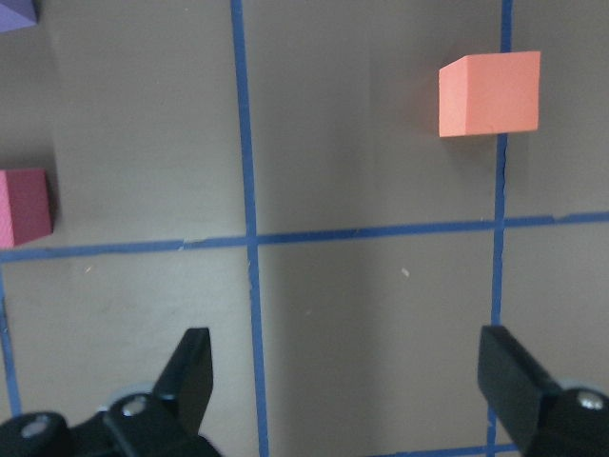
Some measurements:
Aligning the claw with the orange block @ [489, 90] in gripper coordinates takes 0.121 m right and 0.103 m up.
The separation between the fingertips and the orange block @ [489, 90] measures 0.265 m.
